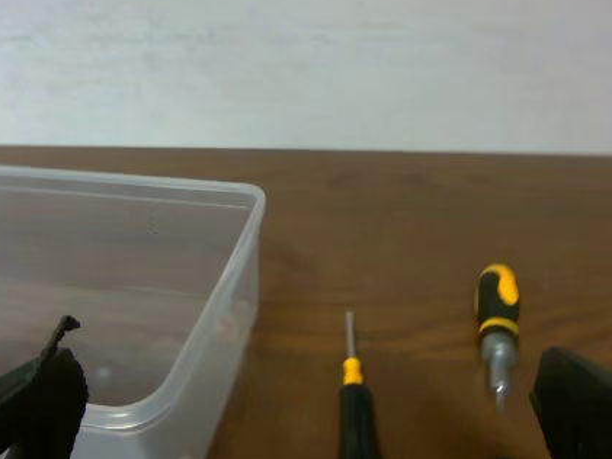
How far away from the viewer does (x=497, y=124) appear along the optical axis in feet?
1.937

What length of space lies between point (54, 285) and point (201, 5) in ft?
1.111

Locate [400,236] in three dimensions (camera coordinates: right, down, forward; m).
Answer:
(0.090, 0.006, 0.450)

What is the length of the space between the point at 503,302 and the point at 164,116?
1.517 feet

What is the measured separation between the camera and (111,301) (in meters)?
0.373

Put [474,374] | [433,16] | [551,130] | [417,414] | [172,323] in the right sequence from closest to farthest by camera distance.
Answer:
[417,414], [474,374], [172,323], [433,16], [551,130]

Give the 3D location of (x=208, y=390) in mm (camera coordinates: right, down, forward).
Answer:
(-51, 83, 248)

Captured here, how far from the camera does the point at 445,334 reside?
34.1 cm

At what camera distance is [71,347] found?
0.333m

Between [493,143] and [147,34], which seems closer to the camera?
[147,34]

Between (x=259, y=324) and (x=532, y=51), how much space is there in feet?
1.472

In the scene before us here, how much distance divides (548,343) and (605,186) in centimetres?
28.9

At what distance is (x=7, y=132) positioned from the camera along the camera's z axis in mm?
627

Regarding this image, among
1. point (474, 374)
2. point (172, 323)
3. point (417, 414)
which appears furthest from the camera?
point (172, 323)

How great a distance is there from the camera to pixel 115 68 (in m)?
0.568

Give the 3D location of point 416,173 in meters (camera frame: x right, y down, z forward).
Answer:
(0.132, -0.067, 0.563)

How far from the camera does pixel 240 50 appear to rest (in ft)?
1.799

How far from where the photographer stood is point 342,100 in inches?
22.92

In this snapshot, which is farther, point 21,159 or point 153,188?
point 21,159

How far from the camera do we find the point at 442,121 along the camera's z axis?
0.592 meters

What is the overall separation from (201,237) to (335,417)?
15.1 cm

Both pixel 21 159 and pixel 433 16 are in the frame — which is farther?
pixel 21 159

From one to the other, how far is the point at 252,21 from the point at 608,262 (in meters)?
0.437
